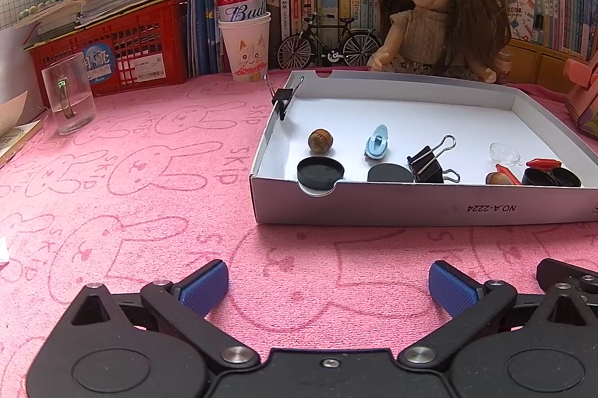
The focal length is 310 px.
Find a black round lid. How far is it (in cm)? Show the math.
Position in the image: (317, 173)
Edge pixels: (297, 172), (343, 174)
Apparent span = sqrt((343 - 297)**2 + (174 - 172)**2) = 46 px
Real span ~ 3.3 cm
Depth = focal length * real span / apparent span = 310 * 3.3 / 46 = 22.2 cm
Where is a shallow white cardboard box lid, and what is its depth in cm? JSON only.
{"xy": [421, 109], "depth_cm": 34.1}
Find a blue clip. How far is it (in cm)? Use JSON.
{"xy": [377, 142], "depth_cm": 25.5}
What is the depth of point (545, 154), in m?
0.276
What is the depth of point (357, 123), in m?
0.304
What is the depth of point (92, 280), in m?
0.142
